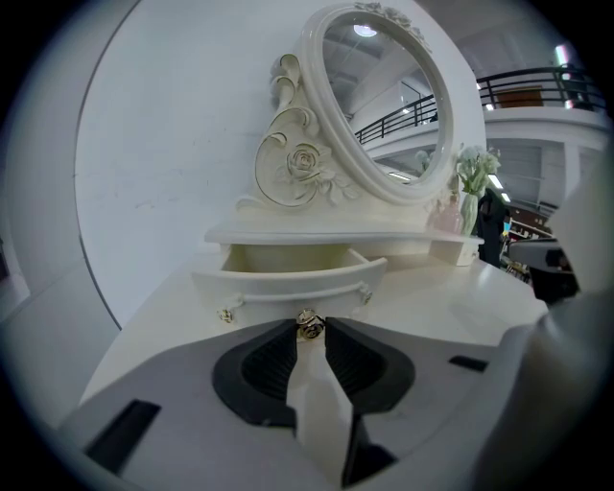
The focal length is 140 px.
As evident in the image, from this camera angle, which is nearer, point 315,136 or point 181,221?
point 315,136

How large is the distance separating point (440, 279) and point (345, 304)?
0.298 metres

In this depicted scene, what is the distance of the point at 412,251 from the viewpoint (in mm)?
380

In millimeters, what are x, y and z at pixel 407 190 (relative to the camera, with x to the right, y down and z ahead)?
(242, -135, 302)

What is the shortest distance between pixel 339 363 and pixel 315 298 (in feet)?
0.174

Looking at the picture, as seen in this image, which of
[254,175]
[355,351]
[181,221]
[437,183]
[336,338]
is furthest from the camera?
[437,183]

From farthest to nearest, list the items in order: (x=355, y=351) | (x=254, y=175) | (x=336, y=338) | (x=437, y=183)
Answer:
(x=437, y=183)
(x=254, y=175)
(x=336, y=338)
(x=355, y=351)

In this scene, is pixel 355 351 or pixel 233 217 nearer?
pixel 355 351

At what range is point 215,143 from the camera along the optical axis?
0.227 metres

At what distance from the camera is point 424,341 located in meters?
0.053

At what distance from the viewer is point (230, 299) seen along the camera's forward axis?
0.101 metres

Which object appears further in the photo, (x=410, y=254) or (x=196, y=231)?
(x=410, y=254)

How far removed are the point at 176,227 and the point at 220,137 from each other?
21.8 cm

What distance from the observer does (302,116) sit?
204 mm

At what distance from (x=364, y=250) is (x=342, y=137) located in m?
0.248

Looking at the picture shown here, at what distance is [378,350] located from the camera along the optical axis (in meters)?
0.055

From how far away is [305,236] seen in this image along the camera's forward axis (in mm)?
145

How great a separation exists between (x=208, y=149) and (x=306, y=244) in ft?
0.960

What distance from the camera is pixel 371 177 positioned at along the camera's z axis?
0.268 m

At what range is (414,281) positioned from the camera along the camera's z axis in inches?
9.70

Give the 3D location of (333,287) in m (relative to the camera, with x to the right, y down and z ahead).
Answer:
(0.021, 0.035, 0.118)

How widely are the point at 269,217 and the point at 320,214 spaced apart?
10.2 cm

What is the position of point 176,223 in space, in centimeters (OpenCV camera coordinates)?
(-29.7, -4.8, 25.5)
